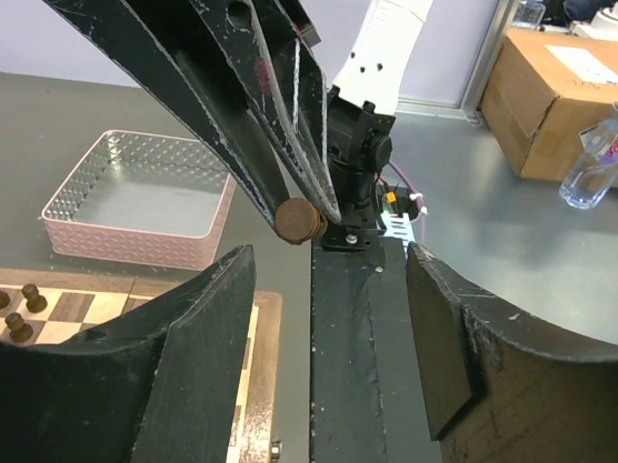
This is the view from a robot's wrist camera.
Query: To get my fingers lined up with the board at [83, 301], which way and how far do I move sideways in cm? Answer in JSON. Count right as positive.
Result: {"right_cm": -22.3}
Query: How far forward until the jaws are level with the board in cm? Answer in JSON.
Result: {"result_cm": 9.9}
